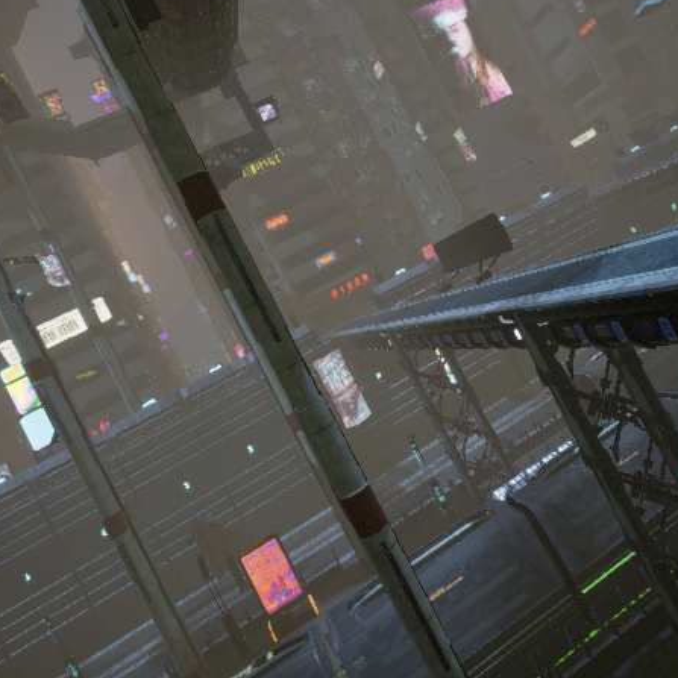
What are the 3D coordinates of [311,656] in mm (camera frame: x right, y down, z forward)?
(-1384, 15544, 25780)

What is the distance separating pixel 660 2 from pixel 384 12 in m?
30.0

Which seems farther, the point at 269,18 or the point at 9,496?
the point at 269,18

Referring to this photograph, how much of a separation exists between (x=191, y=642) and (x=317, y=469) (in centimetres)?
1103

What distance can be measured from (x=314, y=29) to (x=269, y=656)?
60535 mm

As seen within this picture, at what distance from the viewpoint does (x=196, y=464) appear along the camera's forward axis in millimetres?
38965

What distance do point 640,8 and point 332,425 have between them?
56982mm

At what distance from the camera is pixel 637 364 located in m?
15.9

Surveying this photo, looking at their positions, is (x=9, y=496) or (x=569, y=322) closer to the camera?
(x=569, y=322)

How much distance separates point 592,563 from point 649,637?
2460 mm

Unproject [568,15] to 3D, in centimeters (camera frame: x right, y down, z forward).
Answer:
(3485, -4926, 6984)

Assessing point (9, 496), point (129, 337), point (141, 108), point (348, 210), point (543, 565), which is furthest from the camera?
point (348, 210)

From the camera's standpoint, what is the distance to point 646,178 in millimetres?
41875

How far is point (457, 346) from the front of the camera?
21.0 m

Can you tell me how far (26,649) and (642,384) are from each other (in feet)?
141

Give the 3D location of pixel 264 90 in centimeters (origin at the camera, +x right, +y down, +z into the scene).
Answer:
(-815, -2732, 5049)

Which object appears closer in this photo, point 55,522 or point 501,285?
point 501,285

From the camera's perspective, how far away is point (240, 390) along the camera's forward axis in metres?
39.7

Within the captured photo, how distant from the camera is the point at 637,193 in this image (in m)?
43.9

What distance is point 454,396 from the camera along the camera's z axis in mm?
43502

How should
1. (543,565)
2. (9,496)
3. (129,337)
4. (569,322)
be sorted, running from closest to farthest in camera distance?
(569,322), (543,565), (9,496), (129,337)

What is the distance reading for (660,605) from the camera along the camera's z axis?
17.4m

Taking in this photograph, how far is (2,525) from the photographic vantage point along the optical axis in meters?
36.1
